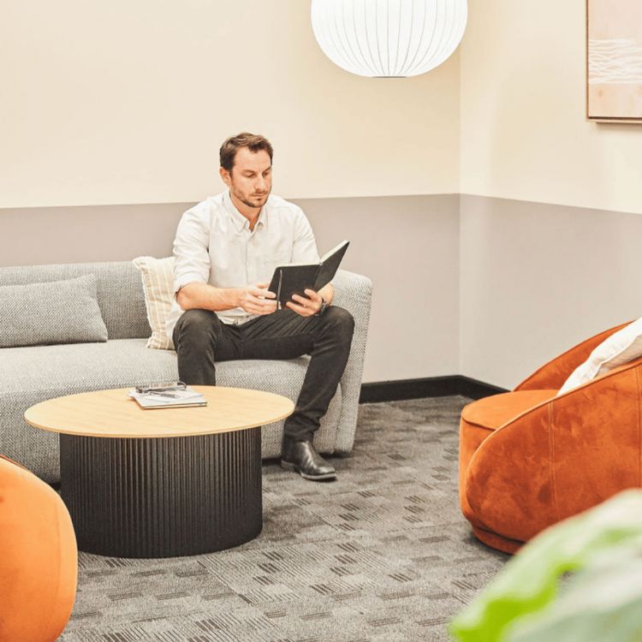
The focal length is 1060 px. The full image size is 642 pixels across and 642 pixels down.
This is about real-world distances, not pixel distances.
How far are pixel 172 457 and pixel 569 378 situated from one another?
119cm

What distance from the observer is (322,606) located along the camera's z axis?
2.75 meters

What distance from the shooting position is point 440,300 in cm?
555

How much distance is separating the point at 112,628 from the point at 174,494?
59cm

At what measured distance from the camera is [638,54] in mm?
4078

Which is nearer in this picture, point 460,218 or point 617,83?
point 617,83

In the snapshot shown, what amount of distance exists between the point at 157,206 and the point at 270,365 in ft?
3.80

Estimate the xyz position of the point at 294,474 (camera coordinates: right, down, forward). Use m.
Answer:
(-0.10, 0.60, 4.12)

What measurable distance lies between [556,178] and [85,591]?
2.85 meters

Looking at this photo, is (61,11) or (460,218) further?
(460,218)

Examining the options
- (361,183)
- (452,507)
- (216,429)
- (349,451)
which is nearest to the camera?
(216,429)

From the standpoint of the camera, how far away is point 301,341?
13.9 ft

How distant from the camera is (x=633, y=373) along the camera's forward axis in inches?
112

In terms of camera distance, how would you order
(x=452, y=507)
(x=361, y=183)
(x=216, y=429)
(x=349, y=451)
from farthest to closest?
1. (x=361, y=183)
2. (x=349, y=451)
3. (x=452, y=507)
4. (x=216, y=429)

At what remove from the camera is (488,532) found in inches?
126

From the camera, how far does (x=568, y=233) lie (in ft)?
15.3

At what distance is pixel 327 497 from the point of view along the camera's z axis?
3.80 m

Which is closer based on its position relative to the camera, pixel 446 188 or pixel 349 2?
pixel 349 2

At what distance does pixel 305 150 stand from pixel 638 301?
1786 millimetres

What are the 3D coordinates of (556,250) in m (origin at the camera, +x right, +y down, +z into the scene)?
(1.06, -0.32, 4.77)

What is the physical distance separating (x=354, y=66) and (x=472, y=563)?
243 centimetres

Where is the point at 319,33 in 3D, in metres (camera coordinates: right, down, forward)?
(-0.01, -1.26, 4.67)

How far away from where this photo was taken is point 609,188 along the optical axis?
439cm
